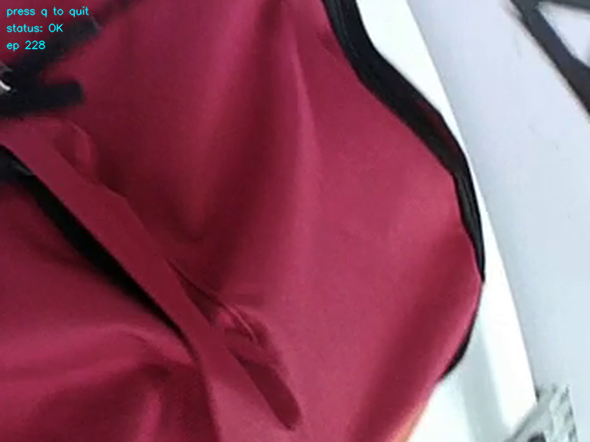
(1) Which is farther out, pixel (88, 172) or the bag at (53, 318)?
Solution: pixel (88, 172)
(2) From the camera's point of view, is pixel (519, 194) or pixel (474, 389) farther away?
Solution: pixel (519, 194)
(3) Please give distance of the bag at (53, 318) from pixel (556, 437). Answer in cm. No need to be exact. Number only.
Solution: 75
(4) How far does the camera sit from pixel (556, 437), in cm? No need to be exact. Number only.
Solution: 74
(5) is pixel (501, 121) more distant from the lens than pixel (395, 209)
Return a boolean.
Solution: True
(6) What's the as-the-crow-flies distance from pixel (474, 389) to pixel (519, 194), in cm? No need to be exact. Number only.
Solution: 26
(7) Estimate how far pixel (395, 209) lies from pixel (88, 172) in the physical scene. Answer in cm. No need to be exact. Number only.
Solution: 15
